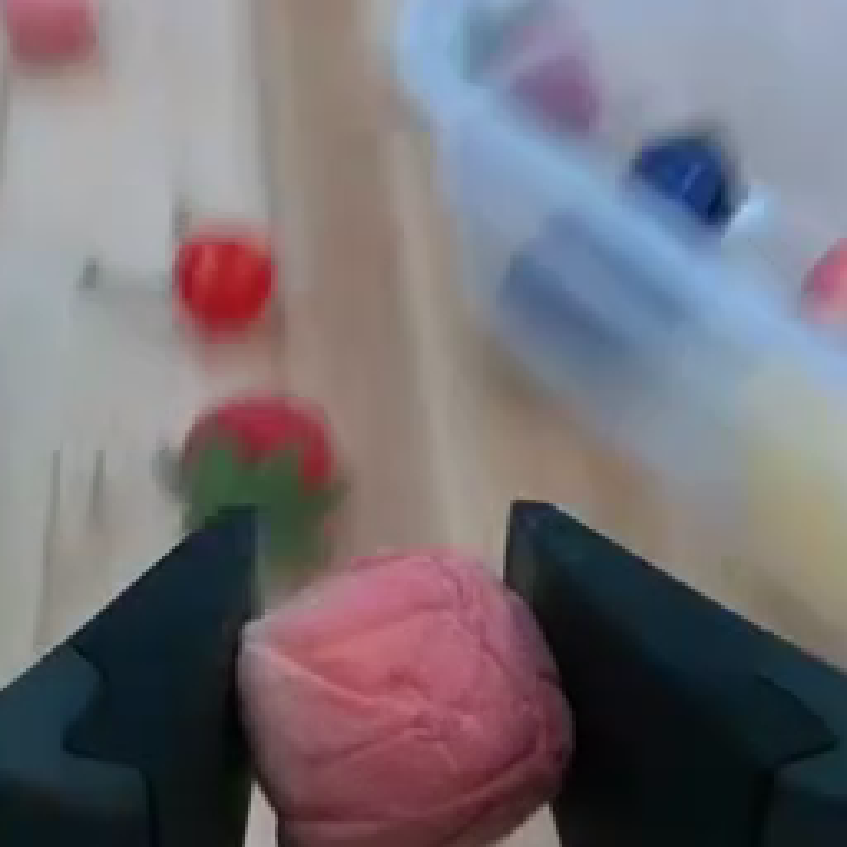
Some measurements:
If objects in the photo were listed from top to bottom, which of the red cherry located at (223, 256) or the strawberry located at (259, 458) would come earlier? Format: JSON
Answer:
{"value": "the red cherry"}
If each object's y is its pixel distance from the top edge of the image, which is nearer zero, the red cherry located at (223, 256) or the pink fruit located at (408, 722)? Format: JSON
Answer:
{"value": "the red cherry"}
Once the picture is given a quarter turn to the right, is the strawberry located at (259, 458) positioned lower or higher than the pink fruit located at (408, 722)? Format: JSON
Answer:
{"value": "higher"}
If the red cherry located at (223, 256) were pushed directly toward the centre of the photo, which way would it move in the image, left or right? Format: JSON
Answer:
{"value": "right"}
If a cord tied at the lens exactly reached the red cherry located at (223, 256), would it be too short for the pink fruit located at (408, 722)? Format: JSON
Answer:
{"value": "no"}
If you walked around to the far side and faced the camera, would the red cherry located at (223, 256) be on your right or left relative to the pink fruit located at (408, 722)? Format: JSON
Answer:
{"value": "right"}
